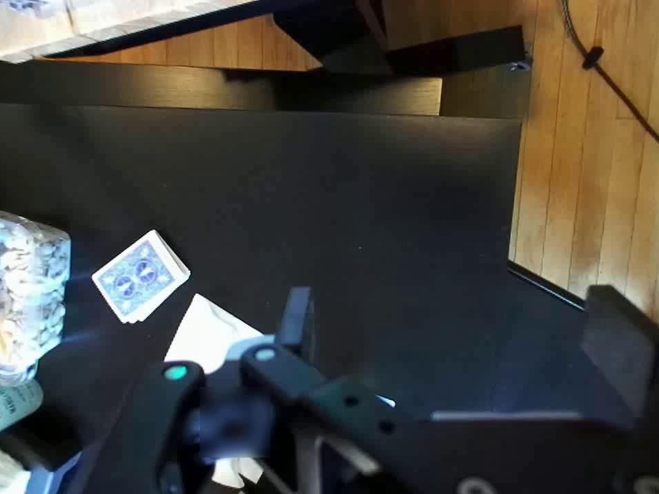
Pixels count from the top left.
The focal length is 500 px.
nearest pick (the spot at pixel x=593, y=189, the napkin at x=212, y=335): napkin at x=212, y=335
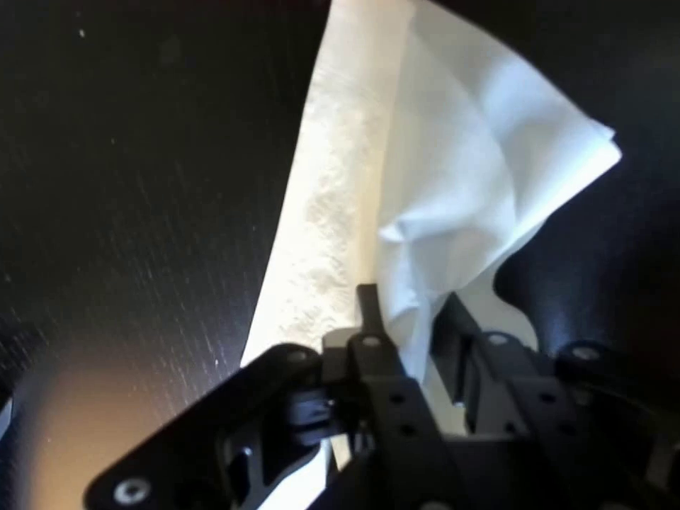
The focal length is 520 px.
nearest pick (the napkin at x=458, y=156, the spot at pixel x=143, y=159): napkin at x=458, y=156
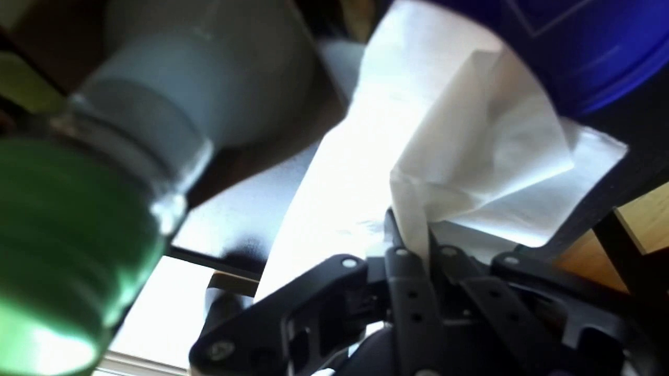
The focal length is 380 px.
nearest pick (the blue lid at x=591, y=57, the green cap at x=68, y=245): green cap
